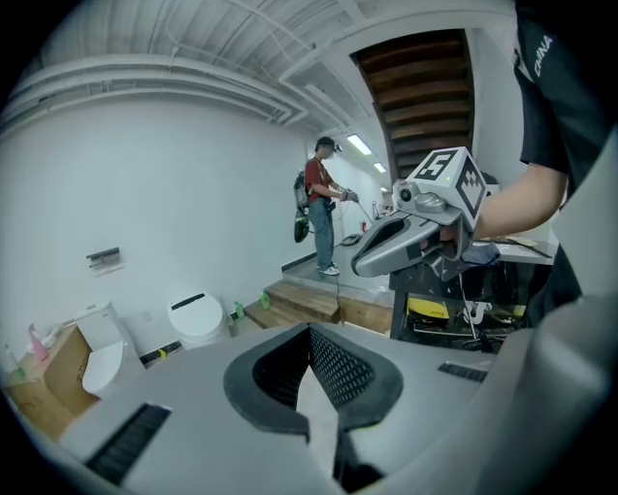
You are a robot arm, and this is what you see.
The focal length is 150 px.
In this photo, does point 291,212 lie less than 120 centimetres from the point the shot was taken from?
No.

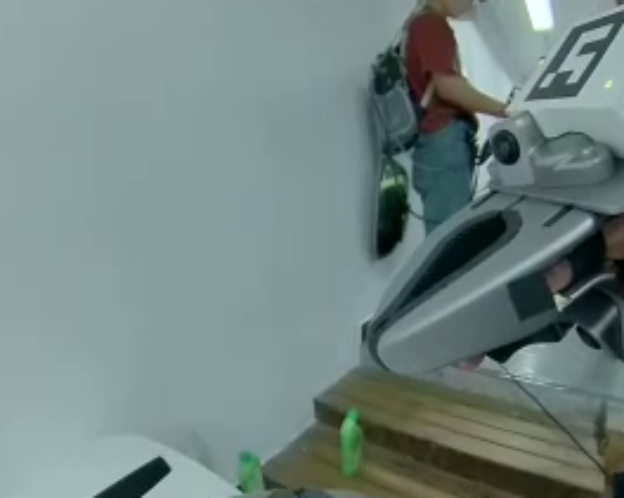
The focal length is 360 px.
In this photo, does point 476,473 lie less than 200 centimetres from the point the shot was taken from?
Yes.

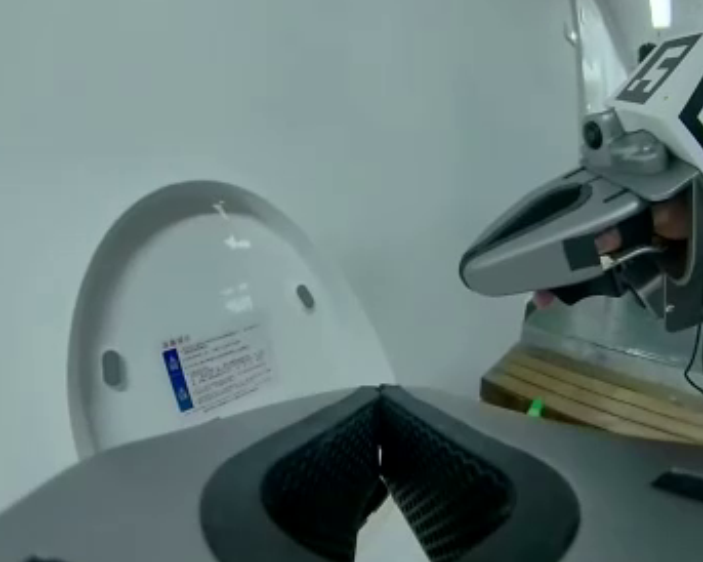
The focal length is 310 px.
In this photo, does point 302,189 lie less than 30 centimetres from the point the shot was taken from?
No.

